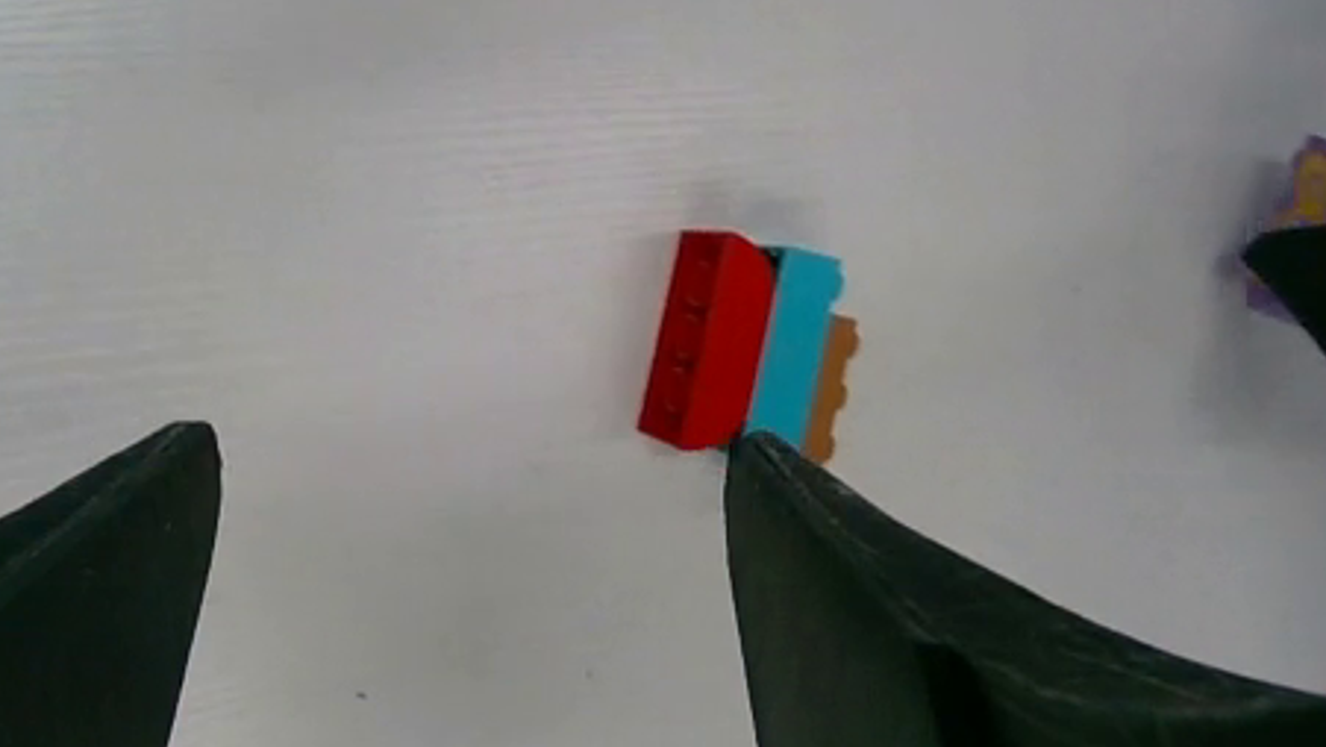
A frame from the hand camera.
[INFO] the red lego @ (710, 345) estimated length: 6 cm.
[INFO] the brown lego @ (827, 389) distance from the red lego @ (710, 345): 4 cm.
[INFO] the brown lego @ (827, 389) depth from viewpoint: 34 cm.
